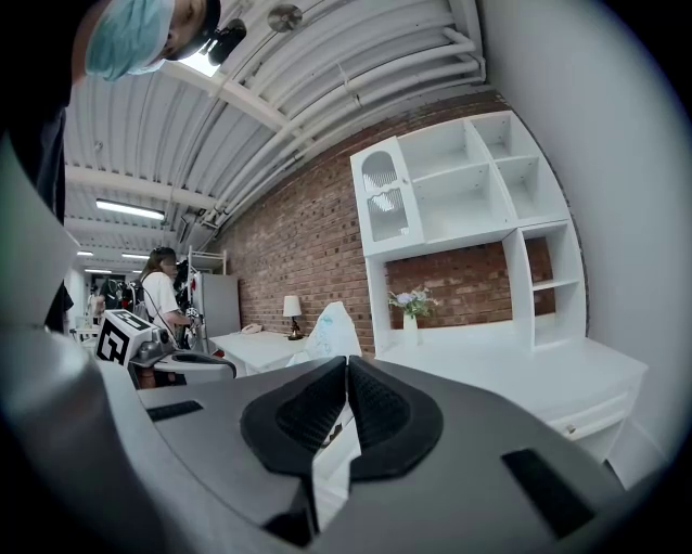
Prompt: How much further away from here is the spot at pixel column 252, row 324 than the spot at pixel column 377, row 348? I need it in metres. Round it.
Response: The spot at pixel column 252, row 324 is more remote from the camera than the spot at pixel column 377, row 348 by 1.0 m.

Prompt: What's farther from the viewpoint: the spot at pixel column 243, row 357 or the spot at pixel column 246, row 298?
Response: For the spot at pixel column 243, row 357 versus the spot at pixel column 246, row 298, the deeper object is the spot at pixel column 246, row 298.

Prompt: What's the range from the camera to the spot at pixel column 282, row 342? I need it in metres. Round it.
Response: Along the camera's viewing axis, the spot at pixel column 282, row 342 is 1.3 m out.

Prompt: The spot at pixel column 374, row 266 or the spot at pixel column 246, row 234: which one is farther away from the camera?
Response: In terms of distance to the camera, between the spot at pixel column 374, row 266 and the spot at pixel column 246, row 234 the larger belongs to the spot at pixel column 246, row 234.

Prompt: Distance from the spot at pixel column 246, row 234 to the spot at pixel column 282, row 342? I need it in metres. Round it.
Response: The distance separating the spot at pixel column 282, row 342 and the spot at pixel column 246, row 234 is roughly 1.8 m.

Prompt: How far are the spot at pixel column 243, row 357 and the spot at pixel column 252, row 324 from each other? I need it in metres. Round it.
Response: Measured in 3D, the distance from the spot at pixel column 243, row 357 to the spot at pixel column 252, row 324 is 1.0 m.

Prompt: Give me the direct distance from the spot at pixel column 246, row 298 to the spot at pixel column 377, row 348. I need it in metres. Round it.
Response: The distance separating the spot at pixel column 246, row 298 and the spot at pixel column 377, row 348 is roughly 2.1 m.

